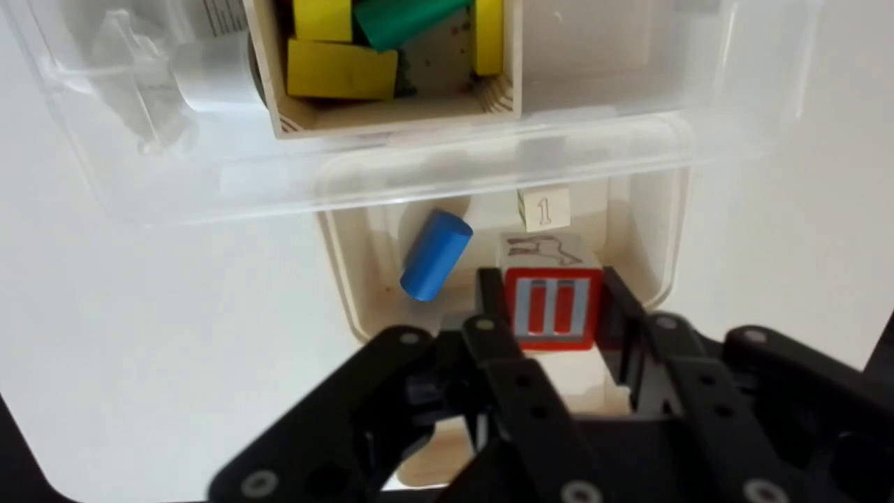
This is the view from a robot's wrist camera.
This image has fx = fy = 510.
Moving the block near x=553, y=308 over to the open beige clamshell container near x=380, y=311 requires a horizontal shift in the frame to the left.
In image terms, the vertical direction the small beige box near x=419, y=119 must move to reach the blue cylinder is down.
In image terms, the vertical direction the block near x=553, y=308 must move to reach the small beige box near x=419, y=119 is up.
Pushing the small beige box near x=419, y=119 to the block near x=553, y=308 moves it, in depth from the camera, closer
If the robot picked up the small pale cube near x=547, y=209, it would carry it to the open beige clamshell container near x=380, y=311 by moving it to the left in the frame.
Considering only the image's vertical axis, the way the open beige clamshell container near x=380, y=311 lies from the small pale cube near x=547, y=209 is down.
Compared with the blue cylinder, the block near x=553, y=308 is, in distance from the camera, closer.
